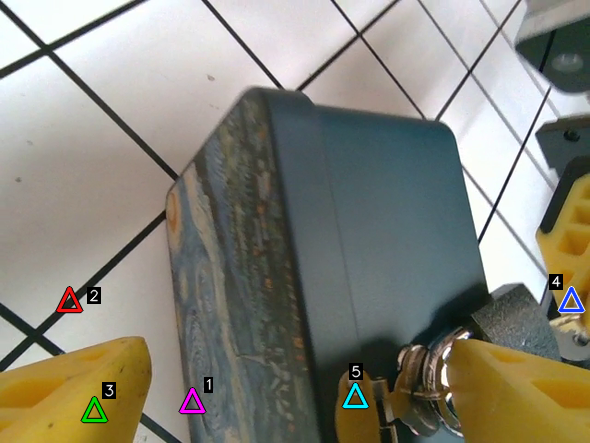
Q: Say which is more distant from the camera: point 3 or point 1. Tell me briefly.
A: Point 1, I'd say.
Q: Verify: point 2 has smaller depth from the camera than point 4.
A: nope
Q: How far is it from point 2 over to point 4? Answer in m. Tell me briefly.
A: Estimated: 0.210 metres.
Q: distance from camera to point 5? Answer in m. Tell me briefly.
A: Maybe 0.088 metres.
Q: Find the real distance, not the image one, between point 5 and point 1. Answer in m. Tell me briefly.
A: Estimated: 0.117 metres.
